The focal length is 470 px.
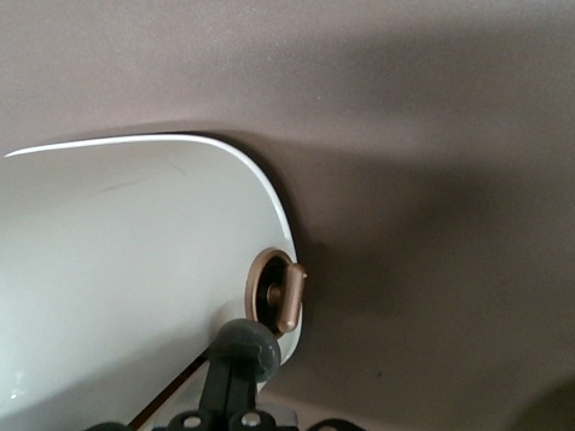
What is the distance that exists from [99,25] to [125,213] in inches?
5.75

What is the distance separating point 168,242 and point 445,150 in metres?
0.113

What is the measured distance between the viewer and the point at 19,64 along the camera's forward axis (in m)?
0.293

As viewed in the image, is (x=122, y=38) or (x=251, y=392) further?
(x=122, y=38)

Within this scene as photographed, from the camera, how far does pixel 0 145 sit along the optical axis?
335 mm

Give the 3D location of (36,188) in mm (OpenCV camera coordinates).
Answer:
(-87, -9, 156)

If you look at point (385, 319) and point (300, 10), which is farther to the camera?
point (385, 319)

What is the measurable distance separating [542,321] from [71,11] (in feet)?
0.928

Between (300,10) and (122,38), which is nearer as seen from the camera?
(300,10)

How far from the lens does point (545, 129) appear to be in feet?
0.555

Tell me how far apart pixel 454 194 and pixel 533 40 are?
2.44 inches

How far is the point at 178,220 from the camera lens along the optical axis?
0.558 feet

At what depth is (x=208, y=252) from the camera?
174 mm

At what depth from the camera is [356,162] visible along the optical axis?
0.207 meters

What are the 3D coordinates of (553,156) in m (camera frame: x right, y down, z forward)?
(0.096, -0.021, 0.171)

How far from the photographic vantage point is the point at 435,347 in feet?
0.722

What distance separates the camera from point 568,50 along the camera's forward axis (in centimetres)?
15.8

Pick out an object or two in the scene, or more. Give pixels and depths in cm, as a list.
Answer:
- brownish dial [277, 292]: 20.3 cm
